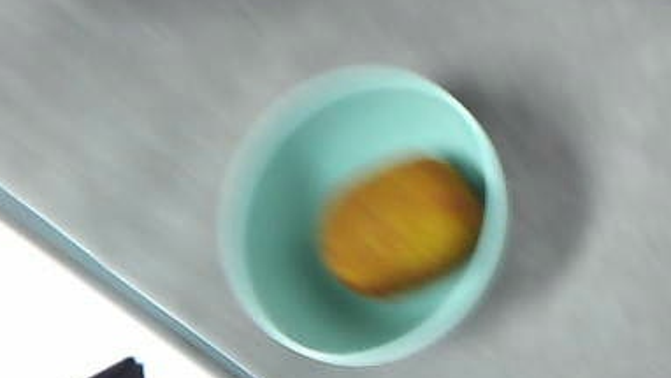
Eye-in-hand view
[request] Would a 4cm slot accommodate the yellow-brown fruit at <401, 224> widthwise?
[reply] No.
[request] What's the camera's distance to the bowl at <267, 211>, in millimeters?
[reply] It's 344mm away.
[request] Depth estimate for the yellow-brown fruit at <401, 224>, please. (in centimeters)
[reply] Approximately 31.7cm.
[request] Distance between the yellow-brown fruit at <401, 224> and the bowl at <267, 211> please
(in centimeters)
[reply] That's roughly 6.5cm.
